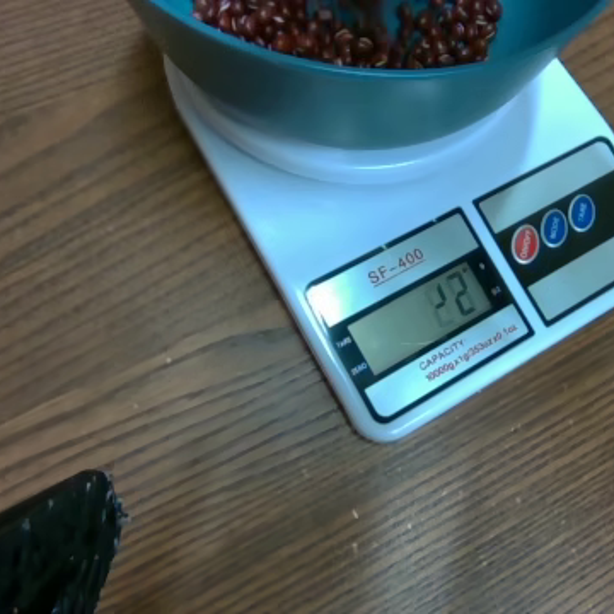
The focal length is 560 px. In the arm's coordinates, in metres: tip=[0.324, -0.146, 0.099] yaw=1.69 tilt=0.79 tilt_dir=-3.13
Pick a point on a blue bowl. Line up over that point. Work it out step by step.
Blue bowl: at (331, 104)
Going straight down, the gripper lands at: (353, 500)
Offset right in the picture ≈ -0.014 m
Offset up in the picture ≈ 0.097 m
Picture right, in the arm's axes = (cos(yaw), sin(yaw)) = (cos(1.69), sin(1.69)) = (-0.119, 0.993)
Picture up, in the arm's axes = (-sin(yaw), cos(yaw)) = (-0.993, -0.119)
Move = offset right * picture right + offset up * picture up = -0.014 * (-0.119, 0.993) + 0.097 * (-0.993, -0.119) = (-0.095, -0.025) m
Goal = tip + move = (0.324, -0.146) + (-0.095, -0.025) = (0.229, -0.171) m
Distance to move = sqrt((-0.095)^2 + (-0.025)^2) = 0.098 m
Lined up before moving (within 0.02 m)? 0.098 >= 0.02, so no
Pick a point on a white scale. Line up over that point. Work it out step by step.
White scale: at (452, 246)
Going straight down, the gripper lands at: (353, 500)
Offset right in the picture ≈ 0.032 m
Offset up in the picture ≈ 0.090 m
Picture right, in the arm's axes = (cos(yaw), sin(yaw)) = (cos(1.69), sin(1.69)) = (-0.119, 0.993)
Picture up, in the arm's axes = (-sin(yaw), cos(yaw)) = (-0.993, -0.119)
Move = offset right * picture right + offset up * picture up = 0.032 * (-0.119, 0.993) + 0.090 * (-0.993, -0.119) = (-0.093, 0.021) m
Goal = tip + move = (0.324, -0.146) + (-0.093, 0.021) = (0.231, -0.125) m
Distance to move = sqrt((-0.093)^2 + 0.021^2) = 0.095 m
Lined up before moving (within 0.02 m)? 0.095 >= 0.02, so no
